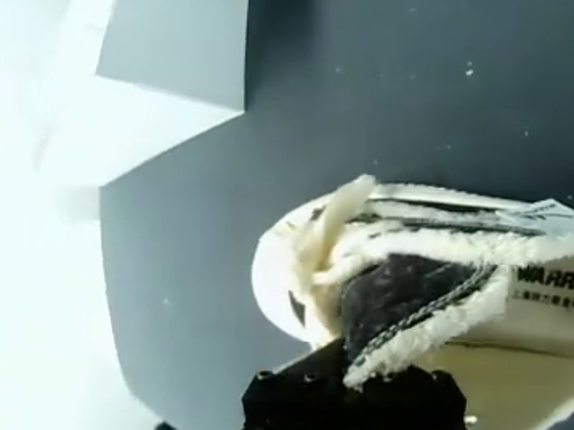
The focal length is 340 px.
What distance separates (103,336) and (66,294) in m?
0.236

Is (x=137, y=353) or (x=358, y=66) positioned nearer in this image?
(x=358, y=66)

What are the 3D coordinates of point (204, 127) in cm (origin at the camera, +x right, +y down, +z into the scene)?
(-8.3, -8.5, 32.0)

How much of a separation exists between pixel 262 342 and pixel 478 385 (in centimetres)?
19.8

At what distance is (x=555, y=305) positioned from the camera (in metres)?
0.123

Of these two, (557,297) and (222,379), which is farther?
(222,379)

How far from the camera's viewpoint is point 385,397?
0.076 meters

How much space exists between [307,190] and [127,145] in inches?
8.51

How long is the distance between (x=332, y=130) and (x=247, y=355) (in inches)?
8.33

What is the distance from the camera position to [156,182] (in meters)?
0.399

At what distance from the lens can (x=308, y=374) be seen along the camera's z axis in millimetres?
88

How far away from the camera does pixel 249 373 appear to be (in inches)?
11.71

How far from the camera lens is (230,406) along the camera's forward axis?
0.322m

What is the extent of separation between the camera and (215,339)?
1.077ft

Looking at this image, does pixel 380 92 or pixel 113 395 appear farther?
pixel 113 395

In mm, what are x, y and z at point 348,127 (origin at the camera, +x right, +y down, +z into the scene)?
(42, -61, 228)

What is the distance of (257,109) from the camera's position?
11.29 inches

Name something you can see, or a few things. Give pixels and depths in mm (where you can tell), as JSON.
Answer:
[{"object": "white box", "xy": [173, 7], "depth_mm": 232}, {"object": "black table", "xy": [470, 21], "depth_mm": 168}, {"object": "shoe", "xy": [502, 312]}]
